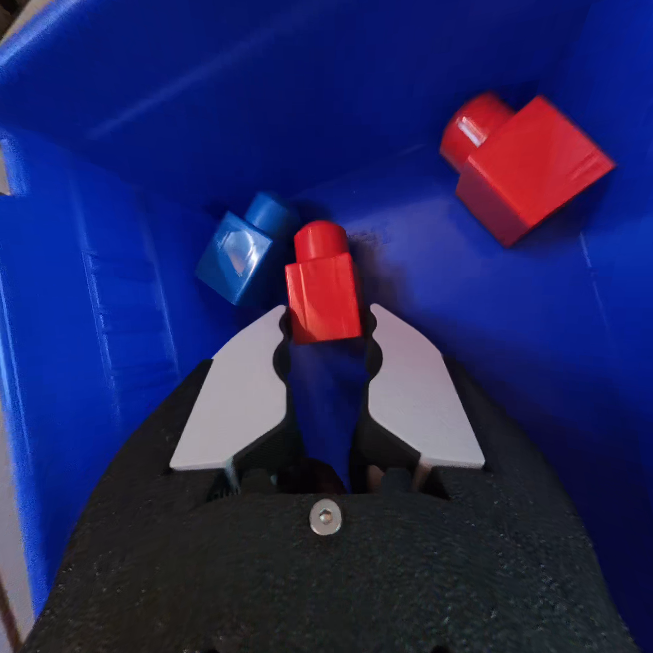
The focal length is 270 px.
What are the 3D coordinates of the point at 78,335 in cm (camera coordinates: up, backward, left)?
(-0.3, -9.5, 8.6)

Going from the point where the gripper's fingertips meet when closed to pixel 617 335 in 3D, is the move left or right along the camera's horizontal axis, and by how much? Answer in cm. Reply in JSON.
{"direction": "right", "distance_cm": 12.5}

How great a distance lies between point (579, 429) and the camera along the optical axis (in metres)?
0.125

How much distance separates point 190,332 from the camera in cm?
13.8

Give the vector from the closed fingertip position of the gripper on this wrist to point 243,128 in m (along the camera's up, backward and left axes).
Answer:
(0.074, 0.029, 0.035)

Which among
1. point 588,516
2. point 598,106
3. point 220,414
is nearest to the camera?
point 220,414

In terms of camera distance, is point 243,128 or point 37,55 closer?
point 37,55

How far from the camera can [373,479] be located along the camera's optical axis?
140mm

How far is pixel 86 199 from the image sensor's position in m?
0.110

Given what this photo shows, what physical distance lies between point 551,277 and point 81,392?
0.196 metres

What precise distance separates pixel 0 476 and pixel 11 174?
0.966 feet

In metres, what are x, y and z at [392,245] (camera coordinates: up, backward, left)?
(0.044, -0.149, -0.036)

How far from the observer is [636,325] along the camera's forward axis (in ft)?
0.353

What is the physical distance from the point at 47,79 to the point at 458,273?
170 millimetres

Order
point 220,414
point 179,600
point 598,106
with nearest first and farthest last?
1. point 179,600
2. point 220,414
3. point 598,106

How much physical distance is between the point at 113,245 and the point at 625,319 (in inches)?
8.41

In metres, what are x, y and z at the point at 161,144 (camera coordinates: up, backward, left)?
(0.075, -0.113, 0.068)

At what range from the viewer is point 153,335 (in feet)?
0.393

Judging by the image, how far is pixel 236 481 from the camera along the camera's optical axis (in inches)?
2.55

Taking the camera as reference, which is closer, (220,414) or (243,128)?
(220,414)

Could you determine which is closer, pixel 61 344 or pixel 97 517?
pixel 97 517

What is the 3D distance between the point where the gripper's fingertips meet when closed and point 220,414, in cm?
8.2

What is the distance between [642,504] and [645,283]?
3.82 inches

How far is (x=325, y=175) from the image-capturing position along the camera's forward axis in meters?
0.154

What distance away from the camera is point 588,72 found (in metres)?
0.100

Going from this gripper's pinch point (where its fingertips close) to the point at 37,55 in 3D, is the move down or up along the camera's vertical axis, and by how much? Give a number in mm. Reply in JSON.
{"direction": "up", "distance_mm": 69}

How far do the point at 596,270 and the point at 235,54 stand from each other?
16.5 centimetres
